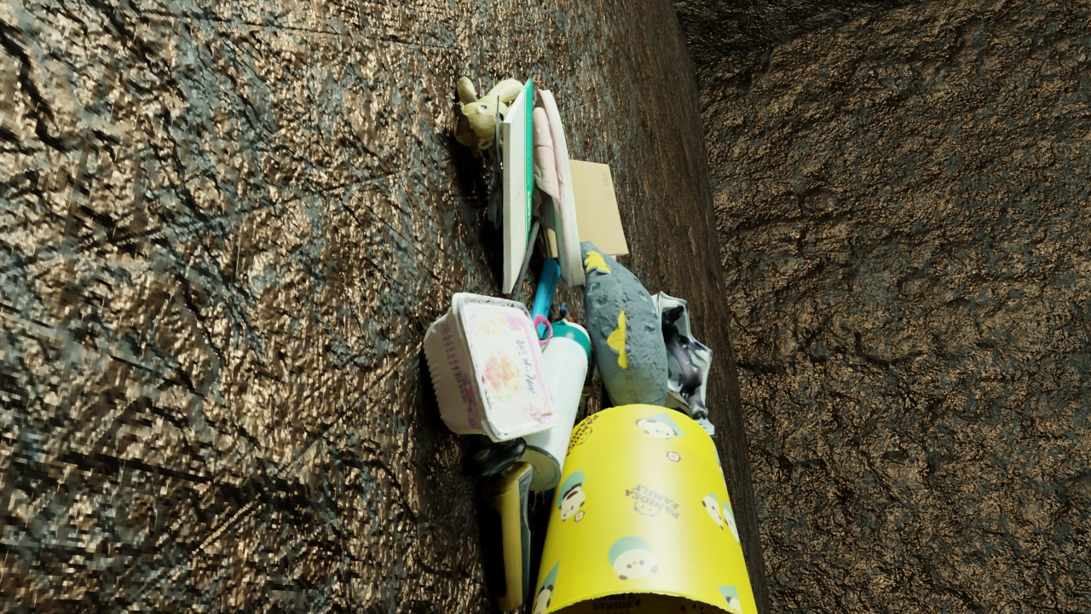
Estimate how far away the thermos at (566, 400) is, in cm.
89.8
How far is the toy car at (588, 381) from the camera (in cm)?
104.3
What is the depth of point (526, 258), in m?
0.94
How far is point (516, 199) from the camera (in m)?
0.91
